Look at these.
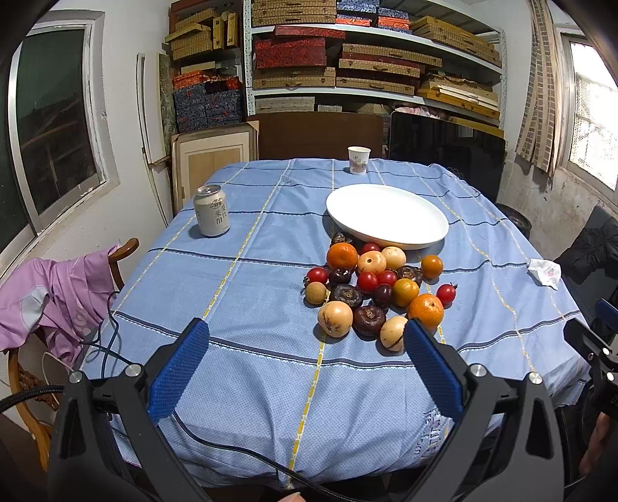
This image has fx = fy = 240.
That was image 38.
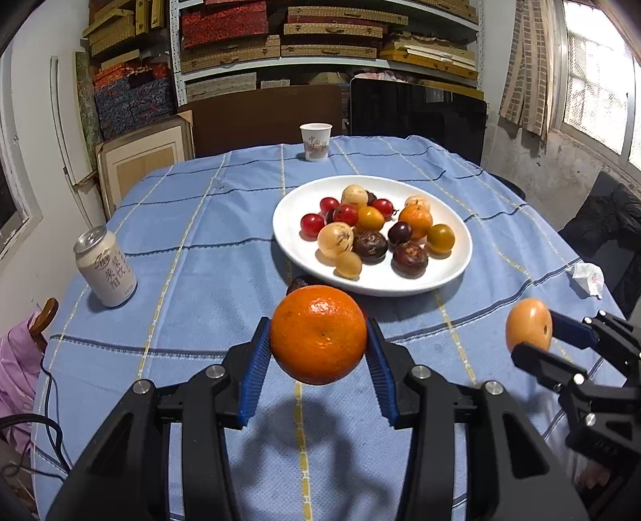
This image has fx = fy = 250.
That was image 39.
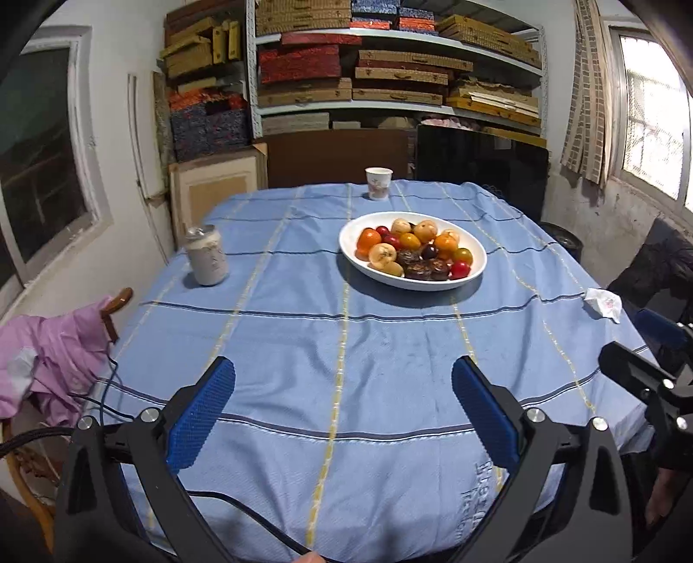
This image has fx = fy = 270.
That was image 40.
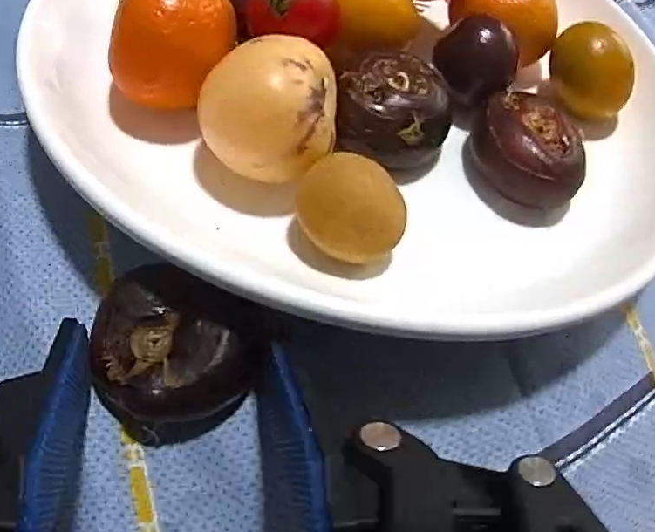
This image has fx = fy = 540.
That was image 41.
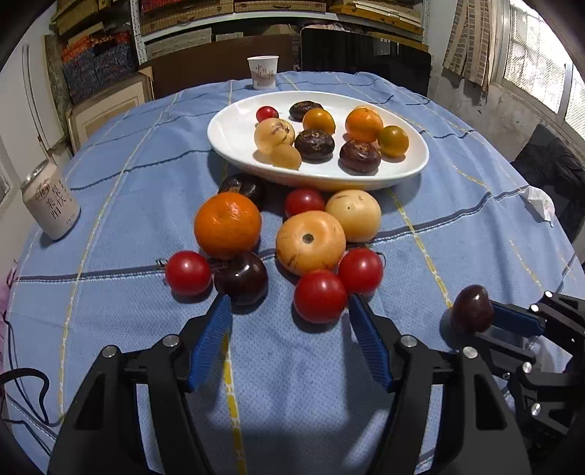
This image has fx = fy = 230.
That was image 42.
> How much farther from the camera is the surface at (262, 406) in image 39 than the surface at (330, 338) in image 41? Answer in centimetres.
3.1 cm
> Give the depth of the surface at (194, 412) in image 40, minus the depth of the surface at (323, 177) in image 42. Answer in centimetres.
-8.3 cm
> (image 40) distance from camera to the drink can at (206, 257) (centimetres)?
About 38.0 cm
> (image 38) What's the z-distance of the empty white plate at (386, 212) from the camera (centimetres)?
About 49.8 cm
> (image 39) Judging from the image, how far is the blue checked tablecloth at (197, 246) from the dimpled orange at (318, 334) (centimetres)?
About 28.9 cm
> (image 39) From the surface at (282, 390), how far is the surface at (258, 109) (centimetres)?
About 133.9 cm
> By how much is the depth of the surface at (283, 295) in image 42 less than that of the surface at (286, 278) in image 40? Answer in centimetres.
28.2 cm
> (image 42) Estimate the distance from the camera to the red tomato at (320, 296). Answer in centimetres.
About 11.2 cm
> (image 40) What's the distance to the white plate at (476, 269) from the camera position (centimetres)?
About 38.9 cm
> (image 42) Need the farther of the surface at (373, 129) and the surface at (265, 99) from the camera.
The surface at (265, 99)
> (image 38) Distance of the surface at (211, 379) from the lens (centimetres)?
About 21.5 cm
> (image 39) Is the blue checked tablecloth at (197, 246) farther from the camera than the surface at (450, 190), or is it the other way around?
The surface at (450, 190)
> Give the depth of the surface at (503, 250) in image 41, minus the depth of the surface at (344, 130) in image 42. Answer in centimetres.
-11.2 cm
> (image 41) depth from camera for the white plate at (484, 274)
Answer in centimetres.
About 15.0 cm
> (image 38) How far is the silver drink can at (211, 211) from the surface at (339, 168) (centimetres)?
About 50.6 cm
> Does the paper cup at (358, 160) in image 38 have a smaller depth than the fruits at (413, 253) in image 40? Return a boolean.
False
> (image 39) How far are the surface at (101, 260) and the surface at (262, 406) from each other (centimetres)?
About 22.9 cm
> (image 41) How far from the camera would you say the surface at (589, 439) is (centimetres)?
About 13.7 cm
